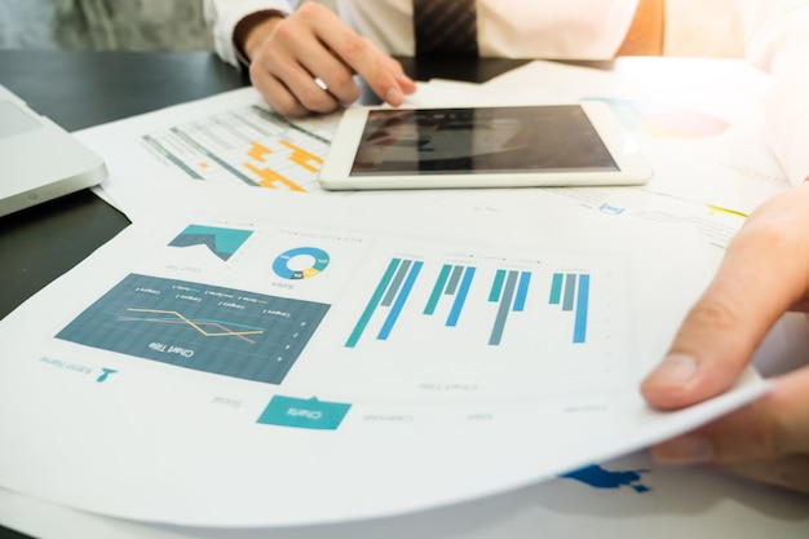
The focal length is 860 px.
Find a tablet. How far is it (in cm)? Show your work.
Location: (482, 147)
Opposite edges: (330, 150), (637, 147)
Span in the image = √((637 − 330)² + (150 − 147)²) = 307 px
True span ≈ 19.3 cm
Distance = focal length × true span ÷ span in the image = 860 × 19.3 ÷ 307 = 54.1 cm
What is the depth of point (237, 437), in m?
0.339
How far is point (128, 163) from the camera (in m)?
0.558
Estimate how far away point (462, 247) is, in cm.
43.5
